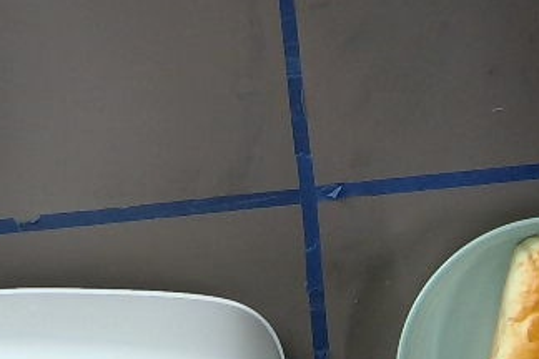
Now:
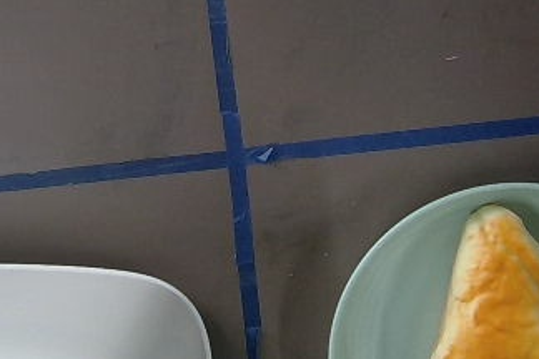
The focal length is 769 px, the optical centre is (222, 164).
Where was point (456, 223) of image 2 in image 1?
[505, 253]
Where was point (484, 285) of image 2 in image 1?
[536, 305]
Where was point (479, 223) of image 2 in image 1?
[528, 252]
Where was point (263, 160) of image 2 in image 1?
[333, 197]
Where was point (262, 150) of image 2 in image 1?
[331, 188]
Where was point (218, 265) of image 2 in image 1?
[291, 292]
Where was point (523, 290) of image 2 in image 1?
out of view
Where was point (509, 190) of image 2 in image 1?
out of view
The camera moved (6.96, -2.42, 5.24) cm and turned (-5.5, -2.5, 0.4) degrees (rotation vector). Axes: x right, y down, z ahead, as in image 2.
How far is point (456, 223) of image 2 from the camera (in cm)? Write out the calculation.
In image 1: (505, 253)
Lens distortion: small
Corrected for the turn = (505, 253) rotated by (5.5, 2.5, -0.4) degrees = (542, 178)
Shift in x = 542 - 456 = 86 px
Pixels from centre = 542 - 222 = 320 px
Depth = (focal length · move right - pixels from centre · move ahead) / shift = (769 · 6.96 - 320 · 5.24) / 86 = (5352.24 - 1676.8) / 86 = 3675.44 / 86 = 42.7 cm
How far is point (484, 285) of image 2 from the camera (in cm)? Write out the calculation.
In image 1: (536, 305)
Lens distortion: small
Corrected for the turn = (536, 305) rotated by (5.5, 2.5, -0.4) degrees = (572, 229)
Shift in x = 572 - 484 = 88 px
Pixels from centre = 572 - 222 = 350 px
Depth = (focal length · move right - pixels from centre · move ahead) / shift = (769 · 6.96 - 350 · 5.24) / 88 = (5352.24 - 1834) / 88 = 3518.24 / 88 = 40.0 cm
